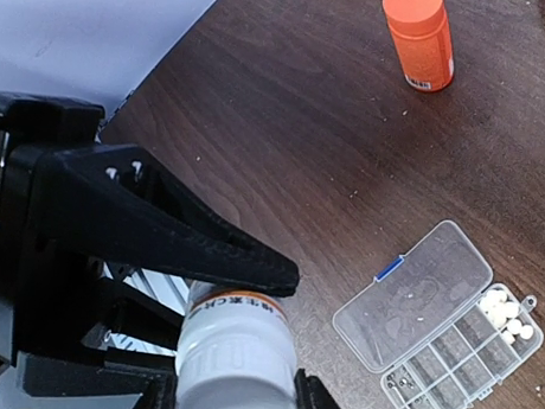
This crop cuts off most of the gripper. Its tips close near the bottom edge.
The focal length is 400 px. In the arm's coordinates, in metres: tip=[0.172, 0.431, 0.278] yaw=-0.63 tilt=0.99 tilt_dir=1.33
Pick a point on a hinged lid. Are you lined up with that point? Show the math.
Hinged lid: at (430, 283)
Spot straight below the gripper: (236, 394)
Gap right in the picture ~ 0.038 m
Gap up in the picture ~ 0.063 m
Picture right, in the arm's axes = (cos(yaw), sin(yaw)) = (cos(-0.63), sin(-0.63)) = (0.808, -0.589)
Picture up, in the arm's axes = (-sin(yaw), cos(yaw)) = (0.589, 0.808)
Move = gap right * picture right + gap up * picture up = 0.038 * (0.808, -0.589) + 0.063 * (0.589, 0.808) = (0.068, 0.029) m
Goal = tip + move = (0.172, 0.431) + (0.068, 0.029) = (0.240, 0.460) m
Length of the move = sqrt(0.068**2 + 0.029**2) = 0.074 m
Lined up (within 0.02 m)? 0.074 >= 0.02, so no
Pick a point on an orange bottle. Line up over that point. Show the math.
Orange bottle: at (411, 4)
Spot straight below the gripper: (236, 394)
Gap right in the picture ~ 0.086 m
Gap up in the picture ~ 0.258 m
Picture right, in the arm's axes = (cos(yaw), sin(yaw)) = (cos(-0.63), sin(-0.63)) = (0.808, -0.589)
Picture up, in the arm's axes = (-sin(yaw), cos(yaw)) = (0.589, 0.808)
Move = gap right * picture right + gap up * picture up = 0.086 * (0.808, -0.589) + 0.258 * (0.589, 0.808) = (0.221, 0.158) m
Goal = tip + move = (0.172, 0.431) + (0.221, 0.158) = (0.393, 0.589) m
Length of the move = sqrt(0.221**2 + 0.158**2) = 0.272 m
Lined up before moving (within 0.02 m)? 0.272 >= 0.02, so no
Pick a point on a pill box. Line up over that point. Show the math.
Pill box: at (417, 327)
Spot straight below the gripper: (236, 394)
Gap right in the picture ~ 0.022 m
Gap up in the picture ~ 0.029 m
Picture right, in the arm's axes = (cos(yaw), sin(yaw)) = (cos(-0.63), sin(-0.63)) = (0.808, -0.589)
Picture up, in the arm's axes = (-sin(yaw), cos(yaw)) = (0.589, 0.808)
Move = gap right * picture right + gap up * picture up = 0.022 * (0.808, -0.589) + 0.029 * (0.589, 0.808) = (0.035, 0.010) m
Goal = tip + move = (0.172, 0.431) + (0.035, 0.010) = (0.207, 0.441) m
Length of the move = sqrt(0.035**2 + 0.010**2) = 0.036 m
Lined up before moving (within 0.02 m)? 0.036 >= 0.02, so no
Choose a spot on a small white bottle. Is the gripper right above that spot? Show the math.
Small white bottle: at (236, 353)
Spot straight below the gripper: (236, 394)
Gap right in the picture ~ 0.007 m
Gap up in the picture ~ 0.010 m
Picture right, in the arm's axes = (cos(yaw), sin(yaw)) = (cos(-0.63), sin(-0.63)) = (0.808, -0.589)
Picture up, in the arm's axes = (-sin(yaw), cos(yaw)) = (0.589, 0.808)
Move = gap right * picture right + gap up * picture up = 0.007 * (0.808, -0.589) + 0.010 * (0.589, 0.808) = (0.012, 0.004) m
Goal = tip + move = (0.172, 0.431) + (0.012, 0.004) = (0.184, 0.435) m
Length of the move = sqrt(0.012**2 + 0.004**2) = 0.013 m
Lined up (within 0.02 m)? 0.013 < 0.02, so yes
